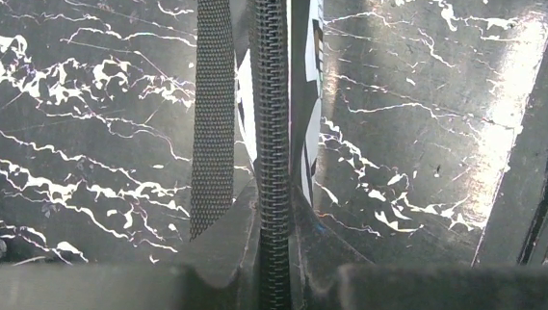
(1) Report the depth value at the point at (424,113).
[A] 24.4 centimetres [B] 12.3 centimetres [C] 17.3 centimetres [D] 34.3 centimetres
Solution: D
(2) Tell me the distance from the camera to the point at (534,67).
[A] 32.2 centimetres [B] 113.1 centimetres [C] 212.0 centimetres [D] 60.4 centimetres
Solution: A
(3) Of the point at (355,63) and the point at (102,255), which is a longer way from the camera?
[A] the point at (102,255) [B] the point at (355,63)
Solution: A
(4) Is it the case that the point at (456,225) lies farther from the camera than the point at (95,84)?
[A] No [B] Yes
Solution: A
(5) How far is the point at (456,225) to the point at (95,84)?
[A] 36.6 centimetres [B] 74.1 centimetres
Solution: A
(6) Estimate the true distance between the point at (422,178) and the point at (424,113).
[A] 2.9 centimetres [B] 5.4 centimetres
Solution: B
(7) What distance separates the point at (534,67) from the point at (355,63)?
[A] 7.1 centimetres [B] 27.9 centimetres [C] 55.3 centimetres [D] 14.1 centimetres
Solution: D
